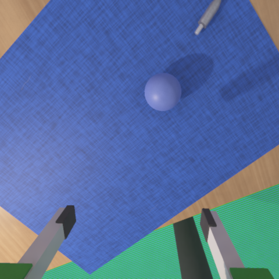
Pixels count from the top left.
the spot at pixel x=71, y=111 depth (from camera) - 23.8 cm
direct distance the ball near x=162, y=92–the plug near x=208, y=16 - 9.9 cm
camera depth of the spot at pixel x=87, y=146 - 25.0 cm
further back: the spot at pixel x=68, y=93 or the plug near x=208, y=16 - The spot at pixel x=68, y=93
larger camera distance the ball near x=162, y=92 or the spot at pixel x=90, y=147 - The spot at pixel x=90, y=147
